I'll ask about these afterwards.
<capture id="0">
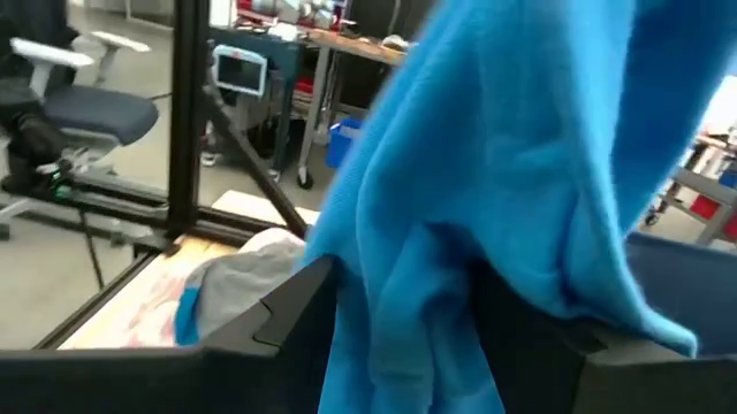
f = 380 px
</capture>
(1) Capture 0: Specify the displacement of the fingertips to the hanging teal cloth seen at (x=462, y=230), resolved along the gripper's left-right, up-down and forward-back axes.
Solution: Shift 11 mm to the right, 20 mm up and 14 mm back.
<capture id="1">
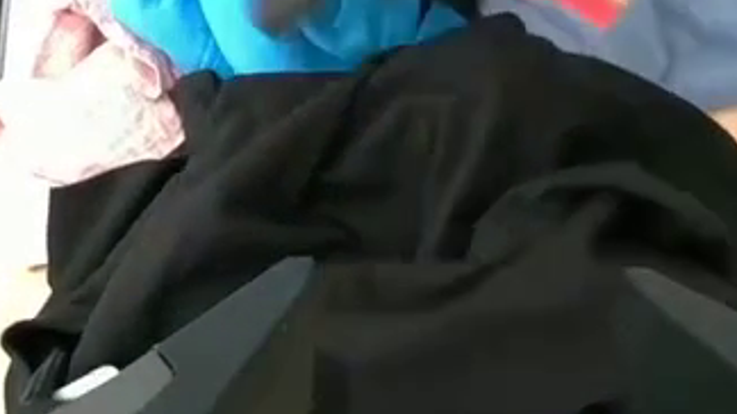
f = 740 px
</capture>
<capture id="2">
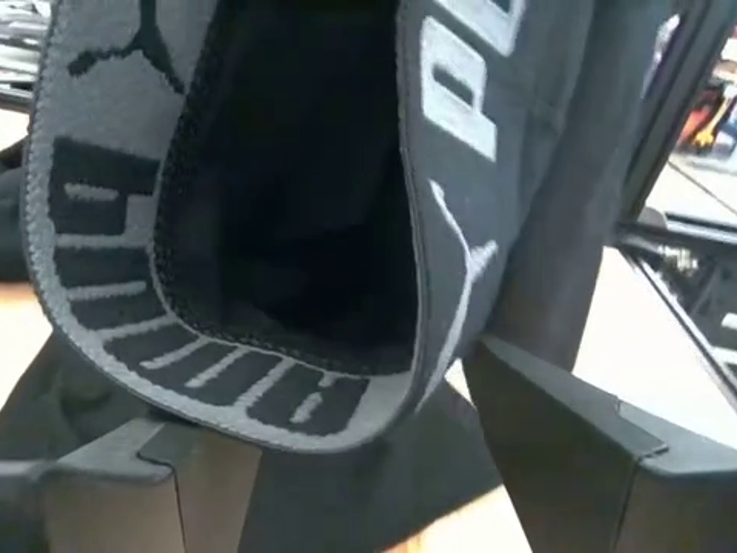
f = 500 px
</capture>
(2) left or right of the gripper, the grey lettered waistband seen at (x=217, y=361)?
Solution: I'd say left.
